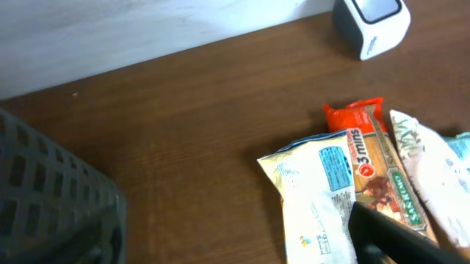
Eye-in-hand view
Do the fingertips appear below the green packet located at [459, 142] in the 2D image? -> yes
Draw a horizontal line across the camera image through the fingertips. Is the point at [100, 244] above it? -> no
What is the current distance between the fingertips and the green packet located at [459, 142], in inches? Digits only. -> 15.4
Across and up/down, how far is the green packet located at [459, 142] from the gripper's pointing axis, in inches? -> right by 12.3 and down by 3.4
